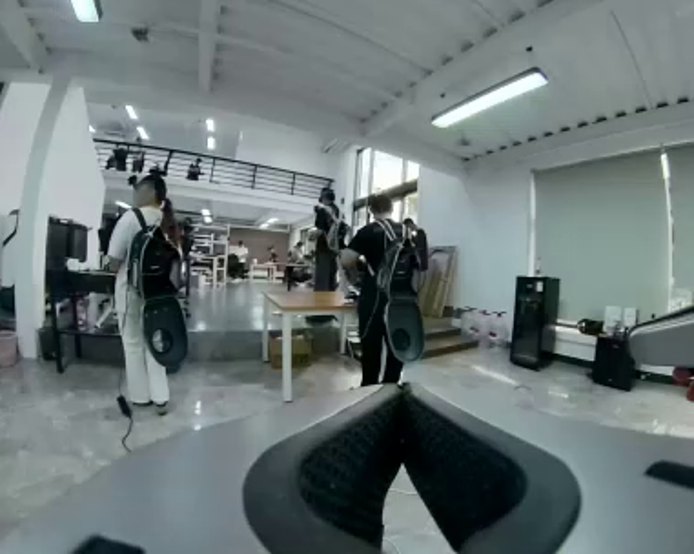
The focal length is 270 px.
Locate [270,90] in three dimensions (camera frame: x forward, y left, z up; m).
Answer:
(2.738, 0.946, 2.082)

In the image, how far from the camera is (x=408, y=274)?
205.5 cm

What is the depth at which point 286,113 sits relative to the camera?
2922mm

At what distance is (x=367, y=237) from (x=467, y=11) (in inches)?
75.25

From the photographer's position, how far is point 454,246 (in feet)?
14.954

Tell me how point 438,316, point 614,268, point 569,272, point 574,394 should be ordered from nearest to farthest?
point 574,394, point 614,268, point 569,272, point 438,316

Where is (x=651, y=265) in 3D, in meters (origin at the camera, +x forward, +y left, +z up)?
(1.913, -3.326, 0.054)

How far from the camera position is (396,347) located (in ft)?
6.314

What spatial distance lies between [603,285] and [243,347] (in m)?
4.353

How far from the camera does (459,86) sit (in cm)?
226.5

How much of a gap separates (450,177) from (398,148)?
1564mm

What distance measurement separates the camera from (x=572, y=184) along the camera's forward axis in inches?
107.05

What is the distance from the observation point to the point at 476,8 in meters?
1.271

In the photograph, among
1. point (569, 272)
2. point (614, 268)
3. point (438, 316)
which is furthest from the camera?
point (438, 316)

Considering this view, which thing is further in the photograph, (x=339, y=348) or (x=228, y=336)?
(x=339, y=348)

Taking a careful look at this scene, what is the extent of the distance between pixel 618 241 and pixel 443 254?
2.847m

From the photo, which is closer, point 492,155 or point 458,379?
point 458,379

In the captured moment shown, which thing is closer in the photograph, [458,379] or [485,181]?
[458,379]

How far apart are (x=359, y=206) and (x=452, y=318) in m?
3.832

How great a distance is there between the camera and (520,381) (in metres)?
2.466

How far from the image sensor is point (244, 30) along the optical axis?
1.780 m

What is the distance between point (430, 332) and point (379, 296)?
210.2cm

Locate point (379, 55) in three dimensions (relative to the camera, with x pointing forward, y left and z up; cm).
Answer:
(200.2, -21.6, 197.4)
